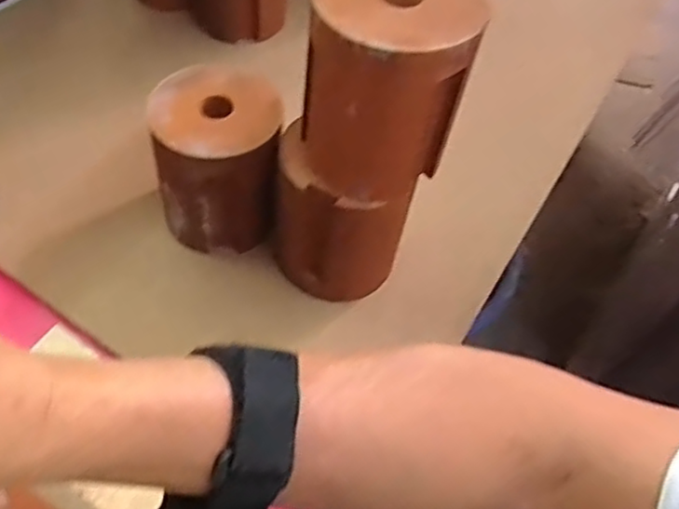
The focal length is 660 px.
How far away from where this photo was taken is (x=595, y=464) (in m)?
0.269

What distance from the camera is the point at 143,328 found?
0.402 m

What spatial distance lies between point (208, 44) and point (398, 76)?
0.324 meters

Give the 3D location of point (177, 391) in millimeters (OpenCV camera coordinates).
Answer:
(-54, 45, 216)

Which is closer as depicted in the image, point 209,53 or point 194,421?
point 194,421

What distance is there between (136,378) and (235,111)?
20.6 centimetres

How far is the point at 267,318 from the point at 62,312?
0.425 ft

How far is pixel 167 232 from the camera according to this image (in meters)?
0.436

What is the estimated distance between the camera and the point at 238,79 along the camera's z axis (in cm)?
39.3

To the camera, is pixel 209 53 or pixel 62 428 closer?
pixel 62 428

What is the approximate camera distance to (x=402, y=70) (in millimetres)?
277

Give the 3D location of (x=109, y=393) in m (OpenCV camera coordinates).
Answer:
(-0.073, 0.044, 0.204)

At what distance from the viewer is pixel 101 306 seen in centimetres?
40.4

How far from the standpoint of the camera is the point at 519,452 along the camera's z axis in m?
0.270

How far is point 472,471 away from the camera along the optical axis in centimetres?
26.7

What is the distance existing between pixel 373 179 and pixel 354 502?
159mm

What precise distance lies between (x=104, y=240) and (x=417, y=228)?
0.441 meters

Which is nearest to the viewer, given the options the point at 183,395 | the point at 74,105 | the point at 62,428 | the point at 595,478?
the point at 62,428

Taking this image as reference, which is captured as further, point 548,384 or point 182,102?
point 182,102

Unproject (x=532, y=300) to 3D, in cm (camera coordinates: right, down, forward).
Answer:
(36.6, 8.5, 131.2)

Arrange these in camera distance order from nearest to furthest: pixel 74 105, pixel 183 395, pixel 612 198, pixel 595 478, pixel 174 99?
1. pixel 183 395
2. pixel 595 478
3. pixel 174 99
4. pixel 74 105
5. pixel 612 198

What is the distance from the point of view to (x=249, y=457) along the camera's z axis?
0.731ft

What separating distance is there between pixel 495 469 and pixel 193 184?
0.219m
